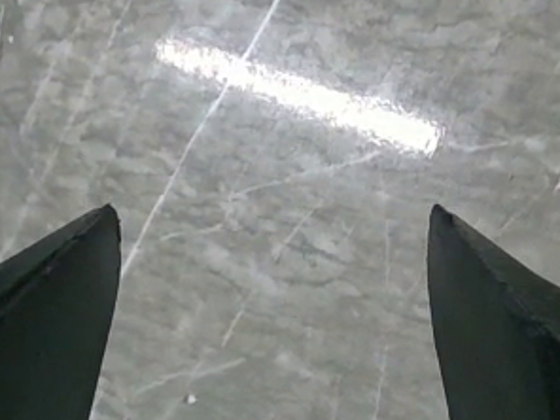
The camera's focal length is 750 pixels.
**Question:** Camera distance of the surface at [335, 135] (inches)?
**Answer:** 14.2 inches

**Question:** As seen in the photo, which lies farther from the camera: the surface at [347, 197] or the surface at [10, 224]?
**Answer:** the surface at [10, 224]

**Question:** i need the depth for the surface at [498, 231]
Give it in inches.
**Answer:** 13.2 inches

**Question:** How far off is the surface at [506, 27] from whoever took this picture (inches)?
**Answer:** 12.0 inches

**Question:** distance camera the surface at [303, 53]
Give it in inches.
**Answer:** 14.0 inches

